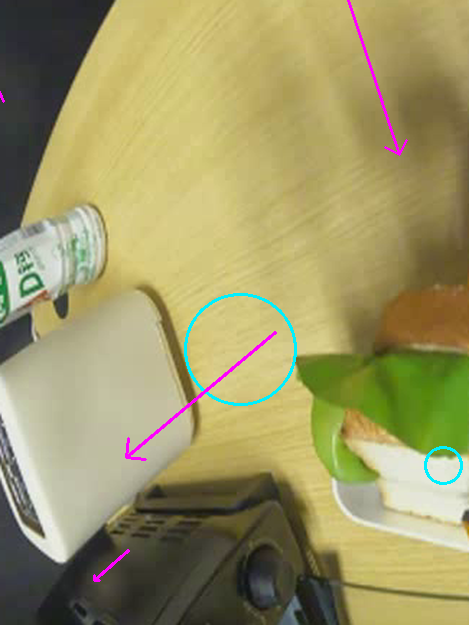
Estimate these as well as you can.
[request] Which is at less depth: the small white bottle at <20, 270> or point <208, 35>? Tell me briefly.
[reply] That's point <208, 35>.
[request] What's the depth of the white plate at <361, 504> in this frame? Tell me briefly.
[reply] 20.0 centimetres from the camera.
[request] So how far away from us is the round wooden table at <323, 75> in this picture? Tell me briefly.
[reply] Its depth is about 20.3 centimetres.
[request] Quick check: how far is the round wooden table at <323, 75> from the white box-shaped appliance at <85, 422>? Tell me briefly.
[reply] About 22.9 centimetres.
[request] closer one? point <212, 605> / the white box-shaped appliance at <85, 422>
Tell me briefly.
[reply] Point <212, 605>.
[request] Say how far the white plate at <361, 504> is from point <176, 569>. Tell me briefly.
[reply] Around 12.7 centimetres.
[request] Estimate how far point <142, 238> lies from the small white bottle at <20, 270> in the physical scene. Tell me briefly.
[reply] They're about 10.4 centimetres apart.
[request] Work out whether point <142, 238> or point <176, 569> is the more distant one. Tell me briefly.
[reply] Point <142, 238> lies farther out.
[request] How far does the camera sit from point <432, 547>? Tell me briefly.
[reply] Point <432, 547> sits about 21.6 centimetres away.
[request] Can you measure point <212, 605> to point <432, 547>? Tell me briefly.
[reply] The distance is about 14.3 centimetres.
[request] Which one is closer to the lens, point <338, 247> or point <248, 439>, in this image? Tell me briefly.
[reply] Point <338, 247> sits closer.
